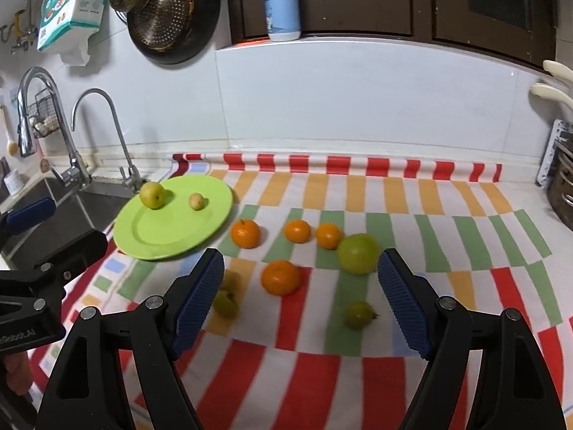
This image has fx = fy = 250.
<question>With equal real widths, which would appear wider in the image: the green fruit at <359, 250> or the big yellow fruit at <152, 193>?</question>
<answer>The green fruit.</answer>
<question>If the big yellow fruit at <152, 193> and the green fruit at <359, 250> were towed in a line straight toward the camera, would the green fruit at <359, 250> be in front?</question>
<answer>Yes.</answer>
<question>Suppose a hand passes sideways just in front of the lens, blocking the big yellow fruit at <152, 193> later than the green fruit at <359, 250>. From which side, left or right, did it enter?</question>
<answer>Right.</answer>
